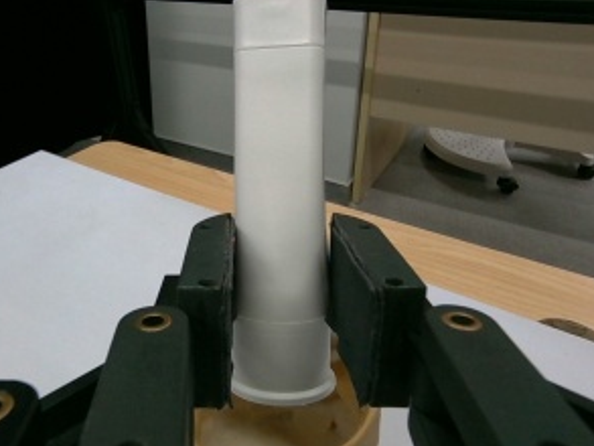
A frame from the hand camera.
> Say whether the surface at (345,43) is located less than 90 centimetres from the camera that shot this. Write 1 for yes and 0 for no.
0
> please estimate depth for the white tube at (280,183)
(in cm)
That's 8.8 centimetres.
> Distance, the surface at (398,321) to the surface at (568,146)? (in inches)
roughly 51.1 inches
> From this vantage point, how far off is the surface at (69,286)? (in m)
Its depth is about 0.309 metres.
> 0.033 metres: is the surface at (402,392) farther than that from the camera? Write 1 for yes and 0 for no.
1
